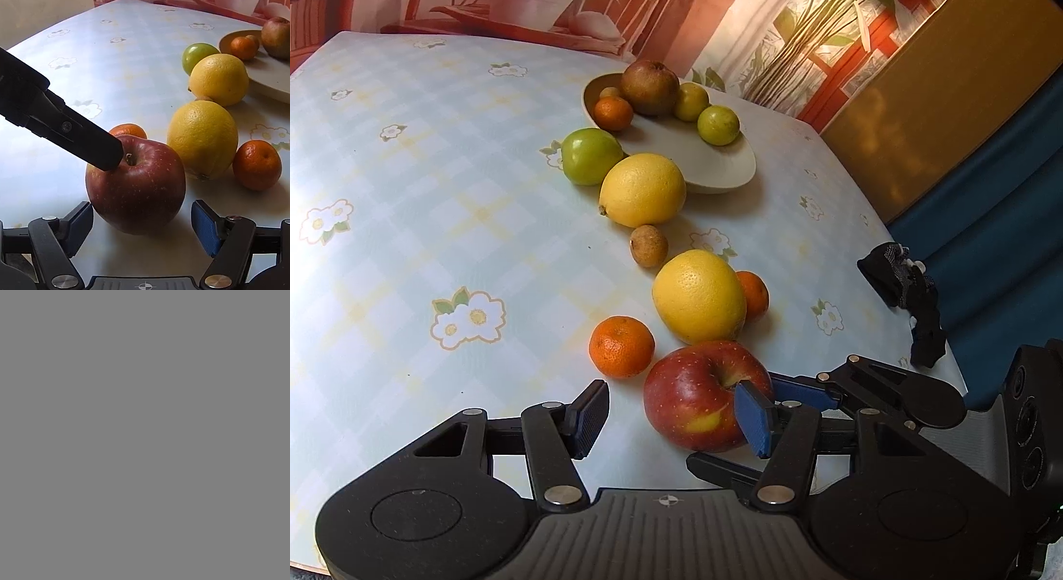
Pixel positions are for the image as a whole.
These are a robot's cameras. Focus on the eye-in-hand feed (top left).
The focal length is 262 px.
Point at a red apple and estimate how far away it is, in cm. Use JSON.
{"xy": [136, 185], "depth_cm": 12.1}
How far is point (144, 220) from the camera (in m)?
0.12
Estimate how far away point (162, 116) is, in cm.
26.4
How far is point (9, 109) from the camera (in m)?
0.09
